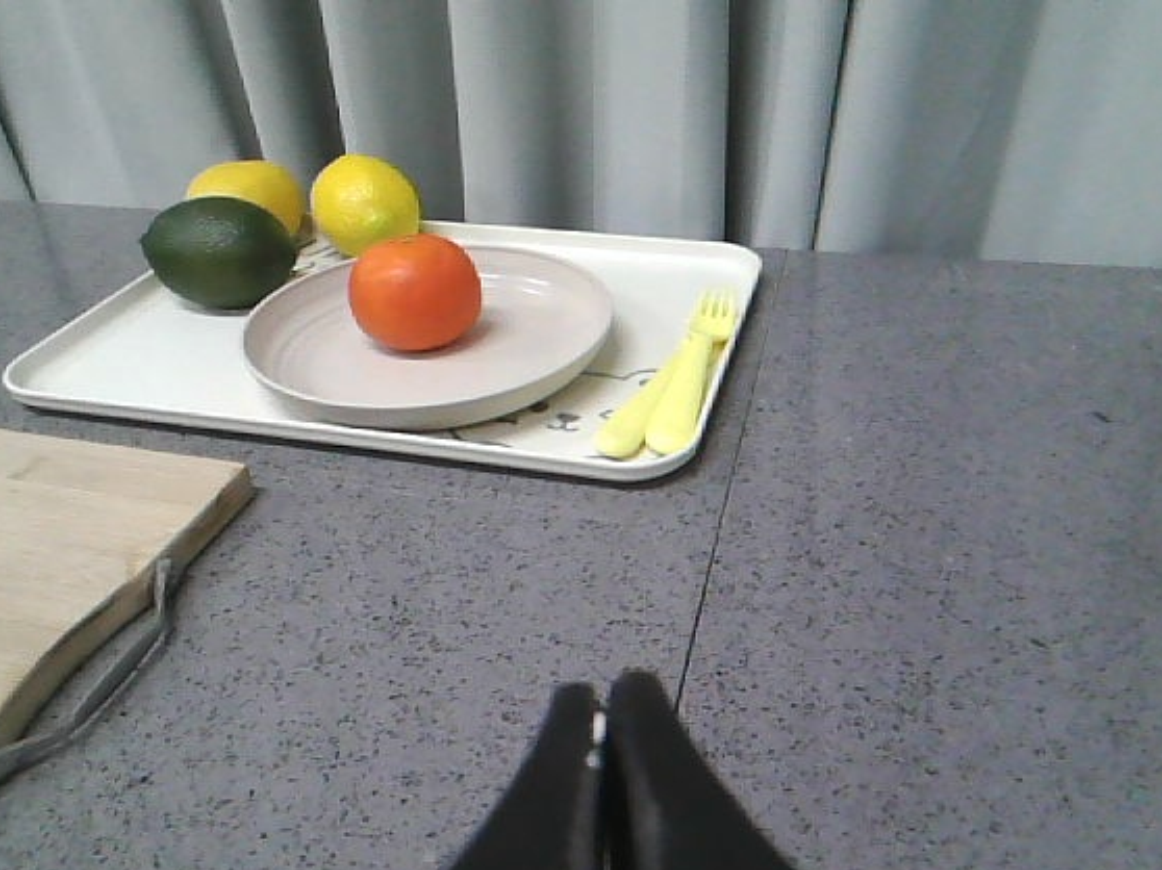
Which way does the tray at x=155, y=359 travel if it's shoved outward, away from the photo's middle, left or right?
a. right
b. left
b.
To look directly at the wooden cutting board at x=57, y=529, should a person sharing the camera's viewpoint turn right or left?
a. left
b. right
a.
